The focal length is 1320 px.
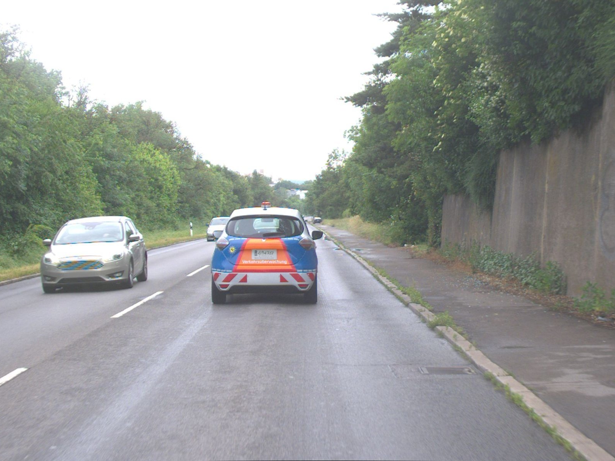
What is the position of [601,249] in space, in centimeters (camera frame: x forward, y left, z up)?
(1793, -400, -26)

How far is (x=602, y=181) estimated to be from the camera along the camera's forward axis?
18.2m

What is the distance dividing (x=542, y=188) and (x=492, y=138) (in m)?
5.12

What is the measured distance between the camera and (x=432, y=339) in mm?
15364

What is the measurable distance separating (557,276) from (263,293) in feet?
15.0

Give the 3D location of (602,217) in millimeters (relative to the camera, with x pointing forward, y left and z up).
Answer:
(17997, -4034, 172)

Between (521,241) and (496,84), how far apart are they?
3035 millimetres

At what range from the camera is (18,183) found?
159 feet

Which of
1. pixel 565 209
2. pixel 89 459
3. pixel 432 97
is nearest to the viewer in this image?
pixel 89 459

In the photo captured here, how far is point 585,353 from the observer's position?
13110 mm

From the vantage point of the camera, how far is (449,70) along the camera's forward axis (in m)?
29.6

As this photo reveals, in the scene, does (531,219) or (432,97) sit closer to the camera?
(531,219)

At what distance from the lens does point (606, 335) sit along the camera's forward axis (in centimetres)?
1476

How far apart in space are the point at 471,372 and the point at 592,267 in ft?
21.6

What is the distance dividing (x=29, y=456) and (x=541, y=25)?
12757 millimetres

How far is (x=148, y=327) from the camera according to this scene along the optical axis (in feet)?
54.8

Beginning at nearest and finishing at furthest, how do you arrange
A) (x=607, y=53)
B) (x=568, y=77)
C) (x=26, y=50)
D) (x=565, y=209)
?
1. (x=607, y=53)
2. (x=568, y=77)
3. (x=565, y=209)
4. (x=26, y=50)

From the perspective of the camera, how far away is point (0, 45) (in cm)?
5139

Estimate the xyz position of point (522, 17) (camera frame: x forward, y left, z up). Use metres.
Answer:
(19.17, -3.13, 3.08)

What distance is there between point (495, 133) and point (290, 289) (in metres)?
7.19

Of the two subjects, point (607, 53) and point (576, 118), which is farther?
point (576, 118)

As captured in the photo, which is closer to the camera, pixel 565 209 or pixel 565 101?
pixel 565 101

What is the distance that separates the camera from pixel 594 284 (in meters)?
18.3
